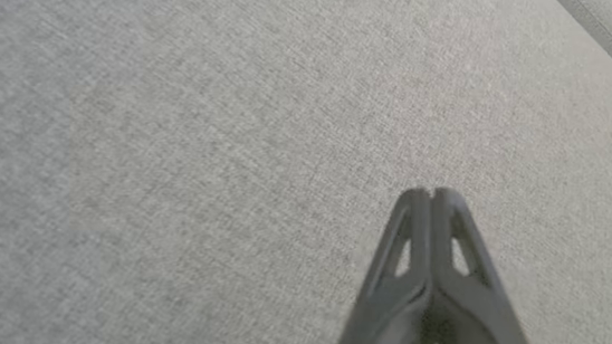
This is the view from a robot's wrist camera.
How much further away from here is the surface at x=431, y=96 than the surface at x=367, y=153? Measure in inches.
1.3 in.
Less than 10 in from the camera: is that where the surface at x=174, y=3 is? Write 1 for yes and 0 for no.
1
How far away does the surface at x=47, y=237 sit from the point where this was shot? Measure in inches.
5.6 in.
Can you see whether the surface at x=229, y=153 or the surface at x=2, y=276 is farther from the camera?
The surface at x=229, y=153.
What's the distance from my viewpoint to the surface at x=545, y=286? Measure in inches.
8.3 in.
